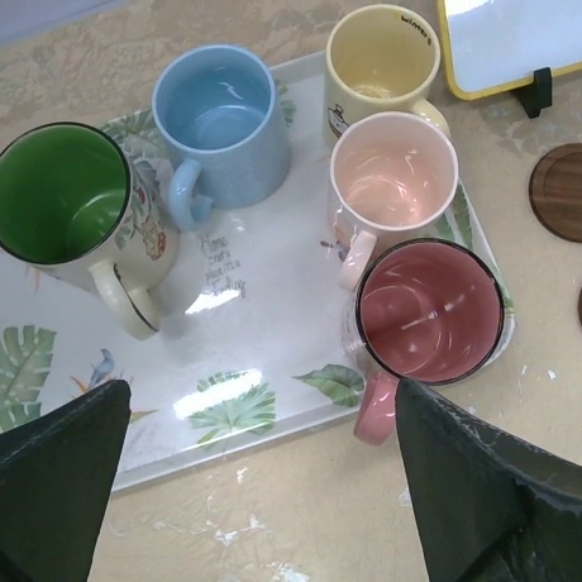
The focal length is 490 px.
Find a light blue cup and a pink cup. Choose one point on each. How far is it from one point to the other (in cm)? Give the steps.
Light blue cup: at (219, 117), depth ≈ 43.6 cm
Pink cup: at (427, 310), depth ≈ 39.7 cm
Offset in the image plane ≈ 24.4 cm
Depth offset = 43.6 − 39.7 = 3.9 cm
Total distance = √(offset in the image plane² + depth offset²) = √(24.4² + 3.9²) = 24.7 cm
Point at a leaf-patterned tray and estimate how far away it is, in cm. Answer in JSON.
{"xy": [244, 367], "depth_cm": 40.4}
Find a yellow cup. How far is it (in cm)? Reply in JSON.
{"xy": [381, 47], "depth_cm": 38.3}
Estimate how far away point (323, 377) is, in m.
0.399
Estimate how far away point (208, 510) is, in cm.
39.2
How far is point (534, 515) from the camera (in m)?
0.067
